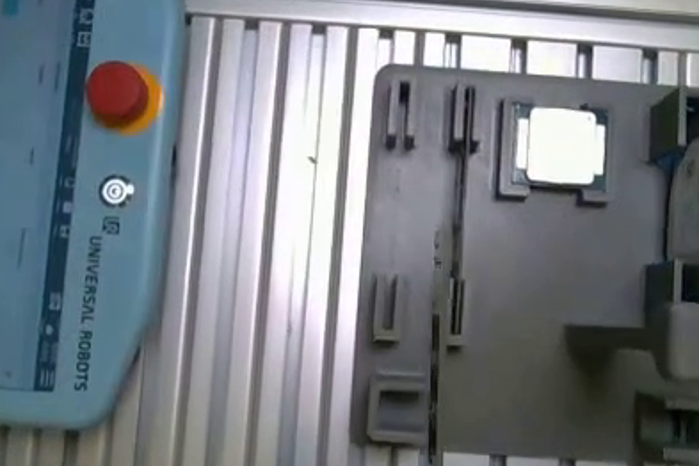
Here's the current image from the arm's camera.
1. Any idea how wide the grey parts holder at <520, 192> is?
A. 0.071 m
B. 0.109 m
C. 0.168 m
C
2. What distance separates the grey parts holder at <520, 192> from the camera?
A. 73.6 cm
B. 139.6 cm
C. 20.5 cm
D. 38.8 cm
D
